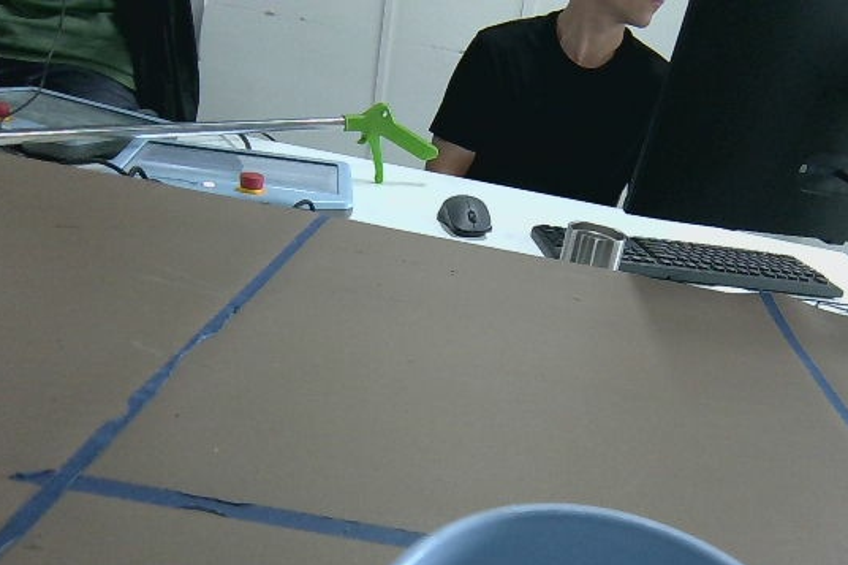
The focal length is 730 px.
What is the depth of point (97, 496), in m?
0.286
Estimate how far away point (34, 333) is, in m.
0.385
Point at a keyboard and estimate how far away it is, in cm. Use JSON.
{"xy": [663, 260], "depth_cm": 100.5}
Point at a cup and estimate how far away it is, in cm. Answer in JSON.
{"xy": [589, 244], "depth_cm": 68.2}
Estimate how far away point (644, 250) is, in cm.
103.3
